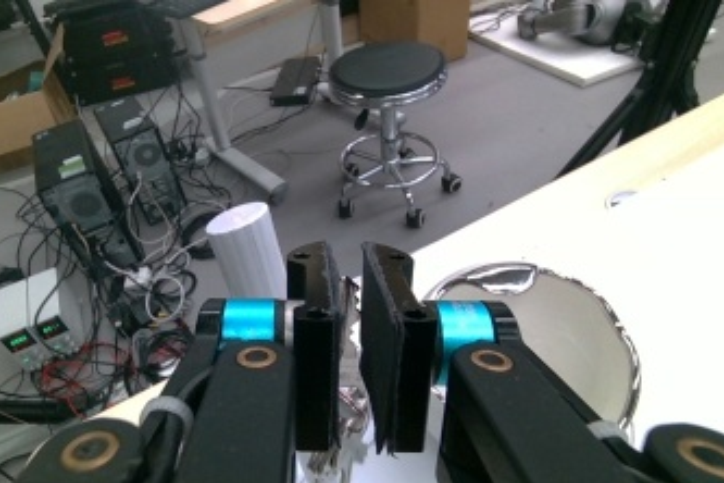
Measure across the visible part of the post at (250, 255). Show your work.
Physical size ≈ 2.0 cm
Endpoints: (219, 265), (279, 246)
Size in pixels = √((279 - 219)² + (265 - 246)²) = 63 px
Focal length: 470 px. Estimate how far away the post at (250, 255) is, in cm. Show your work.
Distance = focal length · physical size / size in pixels = 470 · 2.0 / 63 = 14.9 cm
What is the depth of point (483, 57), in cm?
221.9
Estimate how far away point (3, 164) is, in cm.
212.7
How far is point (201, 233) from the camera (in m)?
1.584
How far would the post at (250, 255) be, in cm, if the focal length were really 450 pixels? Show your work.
Distance = focal length · physical size / size in pixels = 450 · 2.0 / 63 = 14.3 cm
